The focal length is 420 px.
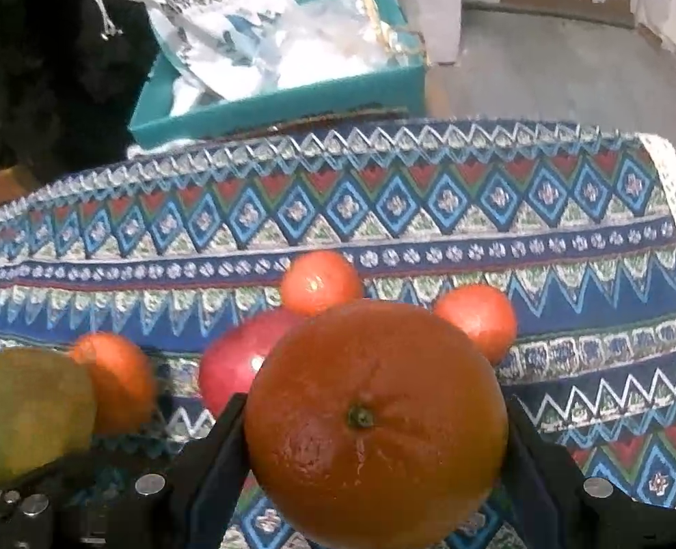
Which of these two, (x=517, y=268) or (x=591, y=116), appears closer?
(x=517, y=268)

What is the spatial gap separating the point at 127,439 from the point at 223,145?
0.776ft

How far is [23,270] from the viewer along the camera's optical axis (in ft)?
0.991

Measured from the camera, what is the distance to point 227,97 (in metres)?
0.470

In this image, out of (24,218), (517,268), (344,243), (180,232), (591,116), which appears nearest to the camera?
(517,268)

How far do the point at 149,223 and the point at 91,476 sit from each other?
218 millimetres

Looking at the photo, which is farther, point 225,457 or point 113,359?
point 113,359

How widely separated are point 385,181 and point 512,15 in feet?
4.580

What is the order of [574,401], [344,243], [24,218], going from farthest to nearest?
1. [24,218]
2. [344,243]
3. [574,401]

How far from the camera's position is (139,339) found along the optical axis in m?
0.271

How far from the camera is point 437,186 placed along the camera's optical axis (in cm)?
28.8

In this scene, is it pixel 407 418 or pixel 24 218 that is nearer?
pixel 407 418

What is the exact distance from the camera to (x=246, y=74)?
0.477 metres

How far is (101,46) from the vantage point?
0.506m

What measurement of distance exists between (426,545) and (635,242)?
252mm

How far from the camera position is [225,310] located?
274 millimetres

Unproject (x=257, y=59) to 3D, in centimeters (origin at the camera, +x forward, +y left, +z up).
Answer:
(46.3, 10.3, 26.4)

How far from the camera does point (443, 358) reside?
0.285 feet

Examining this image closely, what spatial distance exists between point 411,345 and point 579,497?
0.048 m

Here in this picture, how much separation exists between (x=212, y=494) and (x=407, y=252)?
0.218m

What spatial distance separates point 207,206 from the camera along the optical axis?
0.310 metres

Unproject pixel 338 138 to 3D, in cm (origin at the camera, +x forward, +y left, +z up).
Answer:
(30.7, 0.1, 10.2)

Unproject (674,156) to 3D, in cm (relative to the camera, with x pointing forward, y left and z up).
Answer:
(25.0, -26.8, 10.1)
